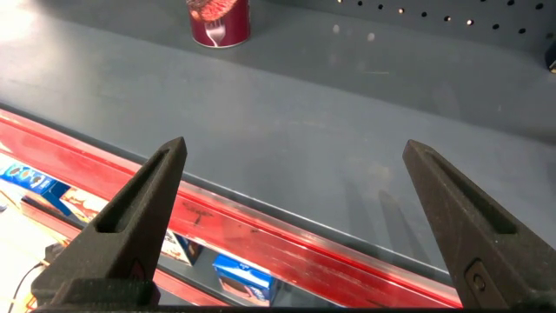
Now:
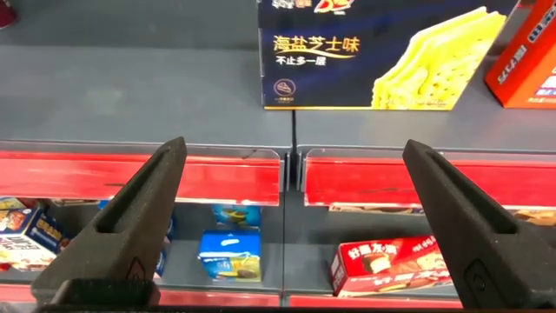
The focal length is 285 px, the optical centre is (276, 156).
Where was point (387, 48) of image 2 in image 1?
out of view
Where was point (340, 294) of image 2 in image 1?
out of view
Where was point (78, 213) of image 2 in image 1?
hidden
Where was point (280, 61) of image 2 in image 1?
out of view
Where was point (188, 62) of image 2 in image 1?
[457, 127]
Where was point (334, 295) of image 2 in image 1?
out of view
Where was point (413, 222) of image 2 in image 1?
out of view
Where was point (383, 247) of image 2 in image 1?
out of view
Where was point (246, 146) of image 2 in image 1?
out of view
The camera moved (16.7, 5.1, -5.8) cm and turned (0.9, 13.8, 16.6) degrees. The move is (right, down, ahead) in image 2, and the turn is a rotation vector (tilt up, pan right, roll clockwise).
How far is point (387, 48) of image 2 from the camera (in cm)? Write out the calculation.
Match in image 1: out of view, so can't triangulate
Depth ≈ 19.7 cm
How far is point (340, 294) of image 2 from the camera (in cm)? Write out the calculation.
Match in image 1: out of view, so can't triangulate
Depth ≈ 48.8 cm
